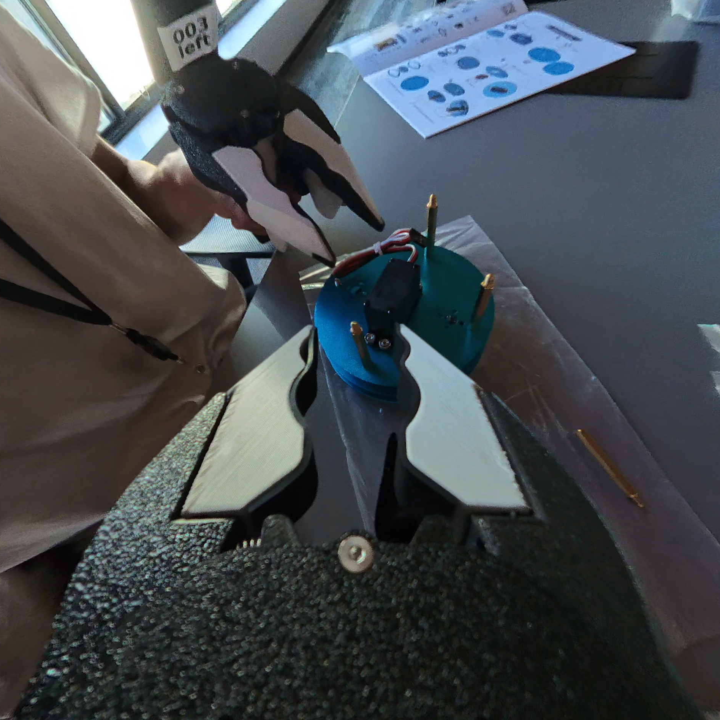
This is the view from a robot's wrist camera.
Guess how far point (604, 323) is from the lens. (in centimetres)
around 22.3 centimetres

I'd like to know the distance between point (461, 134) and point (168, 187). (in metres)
around 0.330 metres

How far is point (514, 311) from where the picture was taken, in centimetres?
around 23.9 centimetres

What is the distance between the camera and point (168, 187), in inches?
around 11.9 inches

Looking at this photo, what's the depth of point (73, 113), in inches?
around 10.2 inches

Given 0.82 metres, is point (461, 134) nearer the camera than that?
yes

